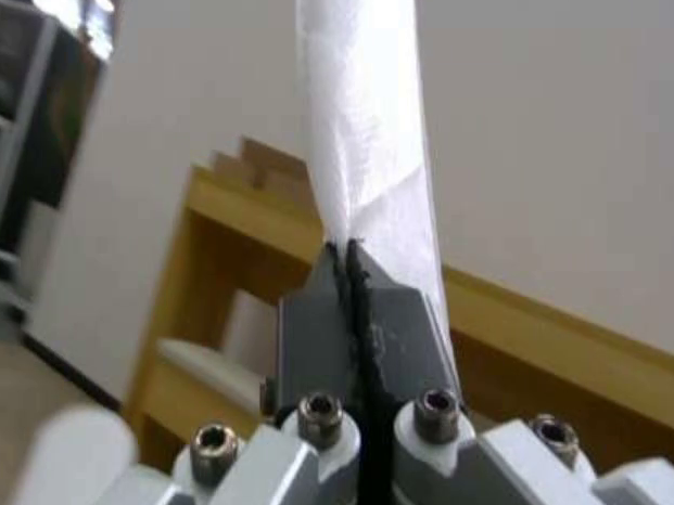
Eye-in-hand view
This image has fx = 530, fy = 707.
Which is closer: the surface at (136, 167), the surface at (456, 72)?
The surface at (456, 72)
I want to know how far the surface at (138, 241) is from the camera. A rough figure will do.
Around 2.1 m
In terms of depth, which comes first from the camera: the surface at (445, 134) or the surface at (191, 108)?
The surface at (445, 134)
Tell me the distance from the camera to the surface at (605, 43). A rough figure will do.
Around 1.6 m
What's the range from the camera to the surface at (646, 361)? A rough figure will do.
Around 1.1 m
